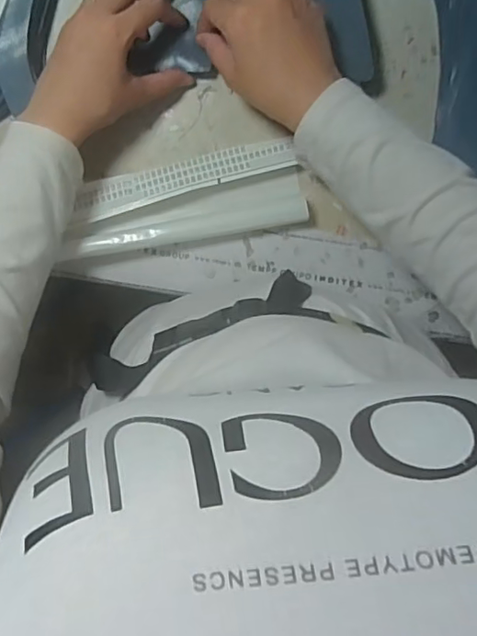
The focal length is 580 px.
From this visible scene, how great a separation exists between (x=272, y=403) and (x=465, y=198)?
0.20 meters

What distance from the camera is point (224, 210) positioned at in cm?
45.7

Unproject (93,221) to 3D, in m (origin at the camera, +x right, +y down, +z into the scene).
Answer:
(-0.116, -0.077, 0.442)

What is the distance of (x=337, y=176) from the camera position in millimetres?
388

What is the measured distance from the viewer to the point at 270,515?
7.15 inches

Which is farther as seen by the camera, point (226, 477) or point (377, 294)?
point (377, 294)

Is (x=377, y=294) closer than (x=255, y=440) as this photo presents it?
No

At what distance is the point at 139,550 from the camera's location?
17.4 cm

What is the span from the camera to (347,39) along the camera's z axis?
41.8cm

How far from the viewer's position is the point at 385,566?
0.17m

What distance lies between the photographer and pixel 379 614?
0.16 meters

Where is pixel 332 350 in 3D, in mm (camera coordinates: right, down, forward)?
(48, 16, 310)

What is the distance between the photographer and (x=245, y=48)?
365mm

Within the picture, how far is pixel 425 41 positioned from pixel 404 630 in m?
0.43

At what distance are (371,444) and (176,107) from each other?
0.34 metres

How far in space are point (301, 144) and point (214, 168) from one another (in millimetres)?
83

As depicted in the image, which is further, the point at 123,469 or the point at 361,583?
the point at 123,469

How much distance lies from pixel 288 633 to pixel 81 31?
36.7 centimetres

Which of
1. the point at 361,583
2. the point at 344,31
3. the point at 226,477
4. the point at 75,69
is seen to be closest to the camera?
the point at 361,583

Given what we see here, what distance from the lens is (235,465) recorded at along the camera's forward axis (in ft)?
0.64

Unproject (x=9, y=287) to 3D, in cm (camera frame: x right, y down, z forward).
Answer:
(-14.8, -2.0, 35.8)

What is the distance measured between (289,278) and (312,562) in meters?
0.23

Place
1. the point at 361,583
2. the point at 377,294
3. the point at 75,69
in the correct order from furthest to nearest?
the point at 377,294, the point at 75,69, the point at 361,583
